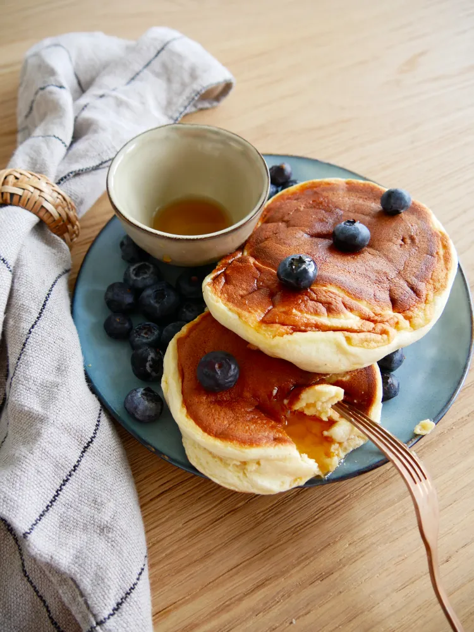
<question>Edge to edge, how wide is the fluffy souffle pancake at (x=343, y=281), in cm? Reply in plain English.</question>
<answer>The fluffy souffle pancake at (x=343, y=281) measures 11.3 cm across.</answer>
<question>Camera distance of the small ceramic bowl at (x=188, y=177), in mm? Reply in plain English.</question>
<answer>Relative to the camera, the small ceramic bowl at (x=188, y=177) sits at a depth of 383 mm.</answer>
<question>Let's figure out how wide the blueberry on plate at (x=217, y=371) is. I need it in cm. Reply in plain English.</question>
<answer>The width of the blueberry on plate at (x=217, y=371) is 1.7 cm.</answer>
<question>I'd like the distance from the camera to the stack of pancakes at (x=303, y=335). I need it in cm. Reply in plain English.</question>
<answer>Relative to the camera, the stack of pancakes at (x=303, y=335) sits at a depth of 29.1 cm.</answer>
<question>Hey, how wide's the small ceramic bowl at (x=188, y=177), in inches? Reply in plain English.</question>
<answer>In reality, the small ceramic bowl at (x=188, y=177) is 3.2 in wide.</answer>
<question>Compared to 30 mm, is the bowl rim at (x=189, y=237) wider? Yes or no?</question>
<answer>Yes.</answer>
